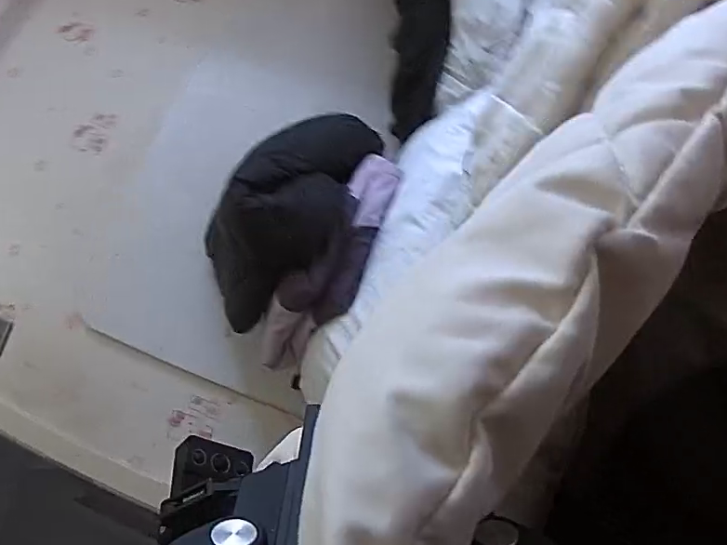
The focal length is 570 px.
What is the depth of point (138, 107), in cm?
132.3
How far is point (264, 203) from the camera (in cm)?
87.7
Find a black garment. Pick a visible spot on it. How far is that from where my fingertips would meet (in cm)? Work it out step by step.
Where the fingertips would meet: pixel (354, 436), depth ≈ 12.9 cm
Black garment: pixel (285, 205), depth ≈ 88.3 cm
Ahead = object depth - fingertip depth = 88.3 - 12.9 = 75.4 cm
Right of the fingertips ≈ -10.1 cm
Down from the fingertips ≈ -15.1 cm
Total distance = sqrt(ahead^2 + right^2 + down^2) = sqrt(75.4^2 + (-10.1)^2 + (-15.1)^2) = 77.6 cm
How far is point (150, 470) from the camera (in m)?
1.098
